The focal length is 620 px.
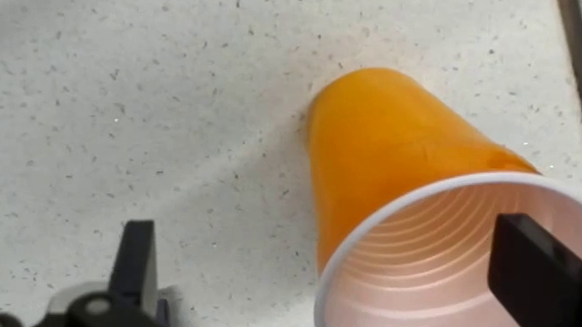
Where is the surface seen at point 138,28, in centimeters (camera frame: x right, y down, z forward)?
(-6.4, -5.7, 25.8)

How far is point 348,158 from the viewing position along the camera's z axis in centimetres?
22.2

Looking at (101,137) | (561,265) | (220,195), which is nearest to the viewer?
(561,265)

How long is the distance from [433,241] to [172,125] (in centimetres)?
12.4

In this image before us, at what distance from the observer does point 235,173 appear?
0.304 meters

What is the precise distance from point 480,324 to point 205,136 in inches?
5.52

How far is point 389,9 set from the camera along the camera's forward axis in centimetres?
27.3

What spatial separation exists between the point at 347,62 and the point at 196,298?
0.508 ft

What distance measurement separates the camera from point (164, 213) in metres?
0.310

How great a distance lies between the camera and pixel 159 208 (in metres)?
0.308

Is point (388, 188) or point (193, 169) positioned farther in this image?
point (193, 169)

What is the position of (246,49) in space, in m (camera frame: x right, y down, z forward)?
(-0.020, -0.049, 0.271)

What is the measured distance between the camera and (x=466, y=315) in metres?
0.247

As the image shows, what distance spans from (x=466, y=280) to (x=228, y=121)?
121 millimetres

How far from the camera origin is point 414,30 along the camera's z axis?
28.0 centimetres

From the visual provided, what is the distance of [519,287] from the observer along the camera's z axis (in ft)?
0.515

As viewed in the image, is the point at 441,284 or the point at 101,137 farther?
the point at 101,137

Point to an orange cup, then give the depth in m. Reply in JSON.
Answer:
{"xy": [376, 136], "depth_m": 0.221}
